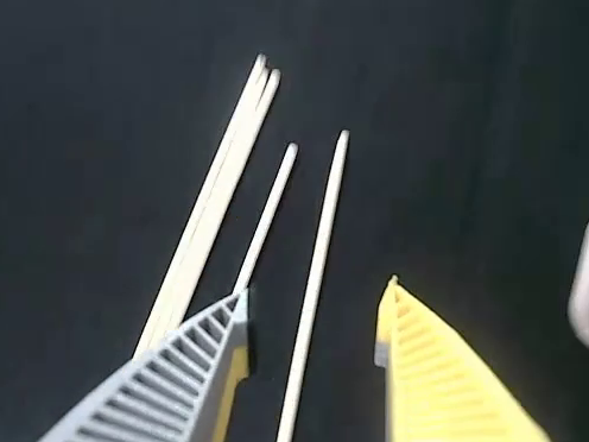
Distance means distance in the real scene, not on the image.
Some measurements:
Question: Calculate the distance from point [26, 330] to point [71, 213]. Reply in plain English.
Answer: The segment joining point [26, 330] and point [71, 213] has a length of 6.7 centimeters.

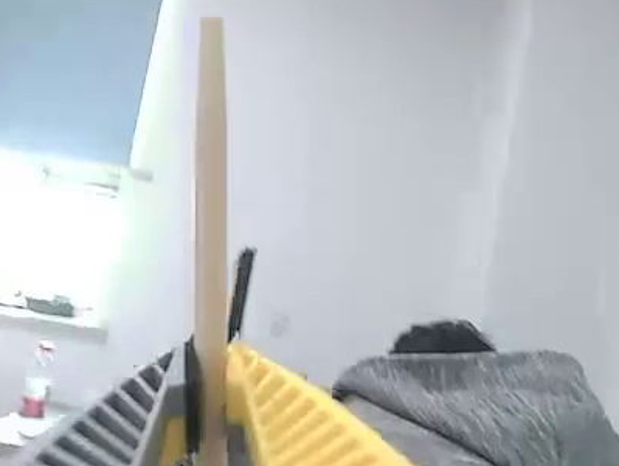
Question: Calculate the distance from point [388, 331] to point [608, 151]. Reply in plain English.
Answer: The segment joining point [388, 331] and point [608, 151] has a length of 76.6 centimeters.

